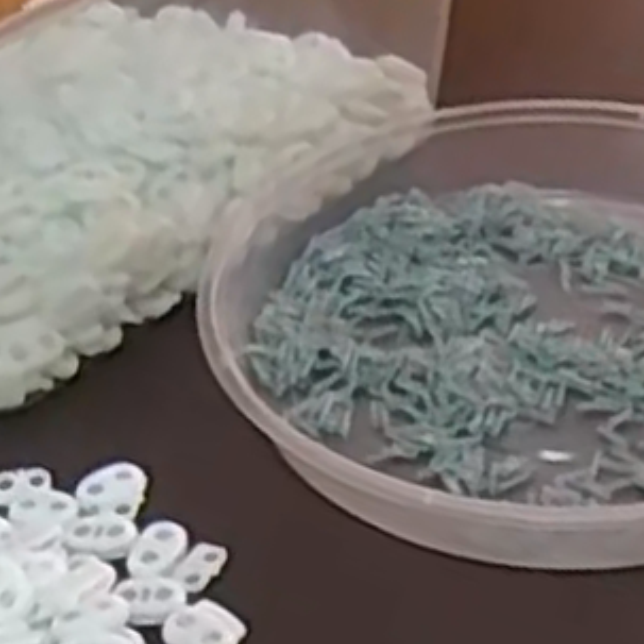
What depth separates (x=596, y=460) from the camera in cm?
44.4

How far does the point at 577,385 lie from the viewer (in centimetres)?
47.1

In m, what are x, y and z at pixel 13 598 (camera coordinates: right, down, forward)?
(-0.087, 0.078, 0.393)

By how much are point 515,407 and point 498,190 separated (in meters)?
0.129

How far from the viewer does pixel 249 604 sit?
0.401 metres

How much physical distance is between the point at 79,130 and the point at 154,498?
17.4cm

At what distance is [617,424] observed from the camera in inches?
17.91

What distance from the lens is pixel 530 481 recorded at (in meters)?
0.436

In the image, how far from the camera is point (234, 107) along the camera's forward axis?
56.9cm

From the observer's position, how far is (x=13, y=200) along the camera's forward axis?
1.721ft

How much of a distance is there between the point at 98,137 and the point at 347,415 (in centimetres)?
16.0

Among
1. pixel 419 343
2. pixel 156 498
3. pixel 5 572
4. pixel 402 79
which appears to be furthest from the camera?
pixel 402 79

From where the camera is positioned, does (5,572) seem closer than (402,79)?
Yes

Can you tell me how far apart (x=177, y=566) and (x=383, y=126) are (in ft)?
0.759

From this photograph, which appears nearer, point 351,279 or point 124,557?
point 124,557

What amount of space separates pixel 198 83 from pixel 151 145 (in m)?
0.051

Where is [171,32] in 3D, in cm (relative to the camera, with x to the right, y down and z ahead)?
(-7.0, -13.5, 65.4)

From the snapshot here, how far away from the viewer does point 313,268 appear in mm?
533

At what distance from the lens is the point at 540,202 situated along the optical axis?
1.837 ft

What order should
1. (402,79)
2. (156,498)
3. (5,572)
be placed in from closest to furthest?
(5,572)
(156,498)
(402,79)

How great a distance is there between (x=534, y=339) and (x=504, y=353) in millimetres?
14

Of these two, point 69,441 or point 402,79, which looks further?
point 402,79

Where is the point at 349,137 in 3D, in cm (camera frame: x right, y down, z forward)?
(1.1, -7.5, 56.9)
